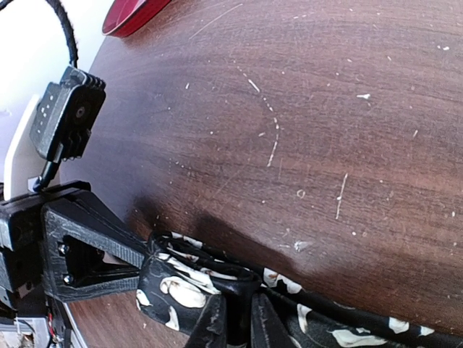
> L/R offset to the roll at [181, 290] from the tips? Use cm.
2.5 centimetres left
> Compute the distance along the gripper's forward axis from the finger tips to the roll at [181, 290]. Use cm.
0.7 centimetres
